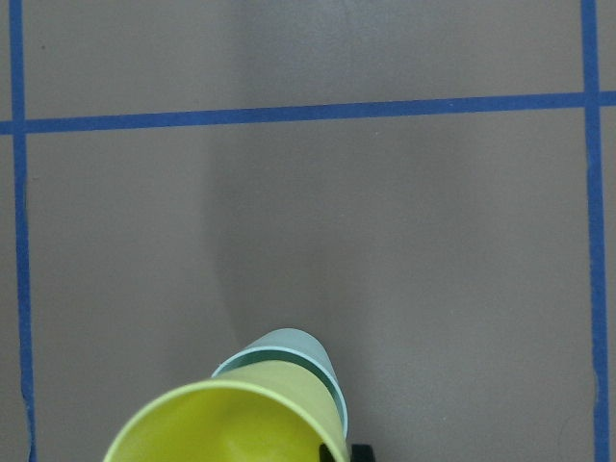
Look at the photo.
Prompt: How distant is point (585, 197) from point (606, 431) (meters)?
Response: 0.160

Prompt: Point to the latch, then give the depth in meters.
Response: can't see any latch

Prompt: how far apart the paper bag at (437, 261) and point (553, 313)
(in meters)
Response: no paper bag in view

Prompt: Find a yellow cup and give the pixel.
Response: (232, 423)

Prompt: How far does point (310, 109) sit from point (136, 367) (meters)?
Response: 0.223

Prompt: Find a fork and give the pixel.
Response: fork not found

